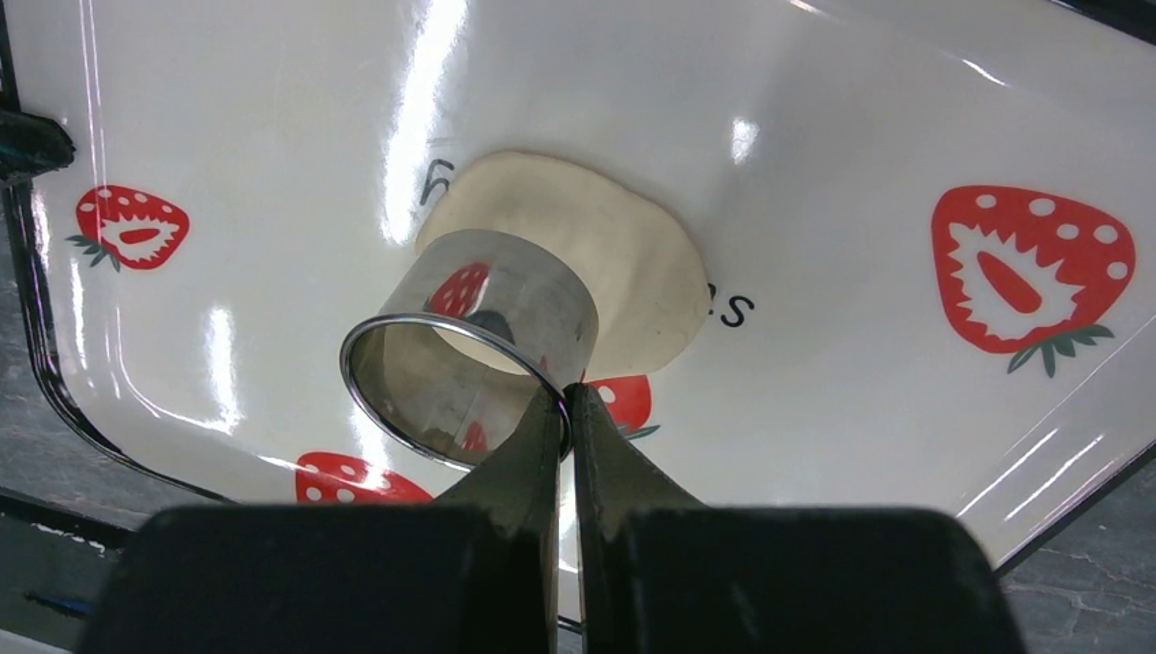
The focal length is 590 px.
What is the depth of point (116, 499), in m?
0.284
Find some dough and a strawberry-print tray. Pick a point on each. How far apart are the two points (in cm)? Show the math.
Dough: pixel (532, 196), depth ≈ 17.2 cm
Strawberry-print tray: pixel (893, 149), depth ≈ 15.3 cm
Offset across the image ≈ 9.6 cm
Depth offset = 17.2 - 15.3 = 1.9 cm
Straight-line distance = √(offset across the image² + depth offset²) = √(9.6² + 1.9²) = 9.8 cm
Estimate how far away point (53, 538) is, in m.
0.305
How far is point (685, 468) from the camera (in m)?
0.219
